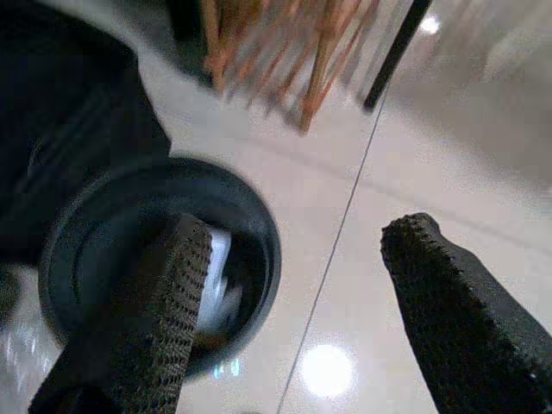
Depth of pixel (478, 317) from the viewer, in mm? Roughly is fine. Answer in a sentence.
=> The camera is 62mm from pixel (478, 317).
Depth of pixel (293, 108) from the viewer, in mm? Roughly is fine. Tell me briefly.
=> Around 734mm.
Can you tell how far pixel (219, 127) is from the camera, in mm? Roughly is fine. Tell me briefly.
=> Roughly 704mm from the viewpoint.
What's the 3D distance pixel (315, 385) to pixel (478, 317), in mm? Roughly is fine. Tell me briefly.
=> Best guess: 558mm.
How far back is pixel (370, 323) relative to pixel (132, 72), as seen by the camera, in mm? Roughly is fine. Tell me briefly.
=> Just about 120mm.
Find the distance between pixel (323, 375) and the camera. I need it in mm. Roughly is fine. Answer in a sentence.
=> That's 557mm.
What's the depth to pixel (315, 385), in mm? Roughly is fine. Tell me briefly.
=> Somewhere near 551mm.
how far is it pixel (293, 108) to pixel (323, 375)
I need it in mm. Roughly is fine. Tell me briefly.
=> approx 507mm
